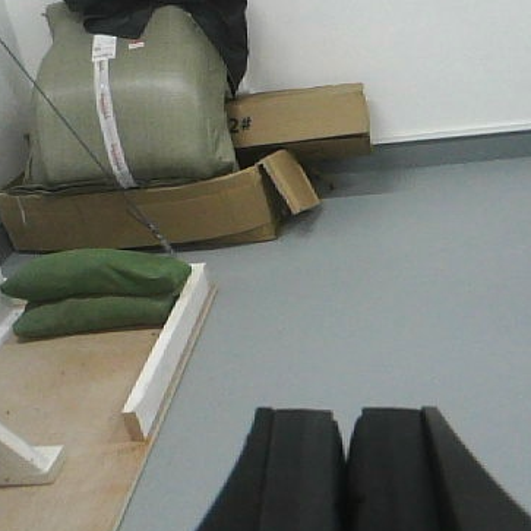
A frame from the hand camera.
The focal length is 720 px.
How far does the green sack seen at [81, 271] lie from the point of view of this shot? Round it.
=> Approximately 187 cm.
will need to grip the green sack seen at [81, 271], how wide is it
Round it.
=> Approximately 12 cm.
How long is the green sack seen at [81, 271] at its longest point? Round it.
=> Approximately 46 cm.
